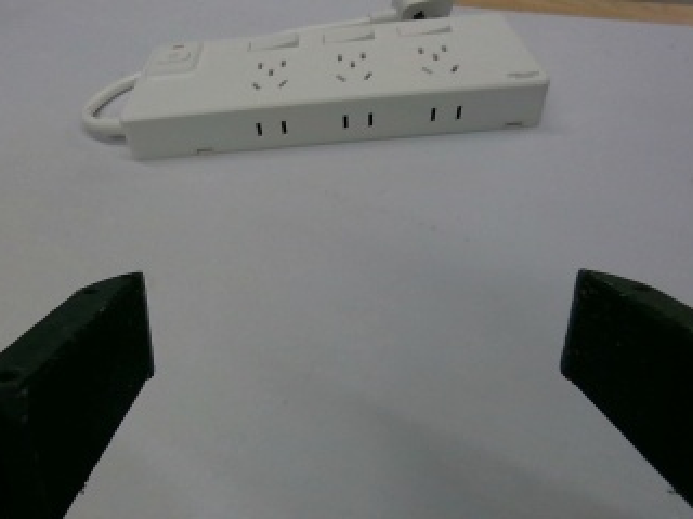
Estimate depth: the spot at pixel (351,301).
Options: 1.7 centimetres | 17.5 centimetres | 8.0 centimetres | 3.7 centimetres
17.5 centimetres
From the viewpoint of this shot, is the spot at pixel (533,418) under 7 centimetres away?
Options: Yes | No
No
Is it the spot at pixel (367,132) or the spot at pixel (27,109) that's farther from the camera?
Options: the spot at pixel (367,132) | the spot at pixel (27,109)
the spot at pixel (27,109)
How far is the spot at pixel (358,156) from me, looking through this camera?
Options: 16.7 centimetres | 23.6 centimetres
23.6 centimetres
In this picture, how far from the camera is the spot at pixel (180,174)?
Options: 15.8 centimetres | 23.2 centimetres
23.2 centimetres
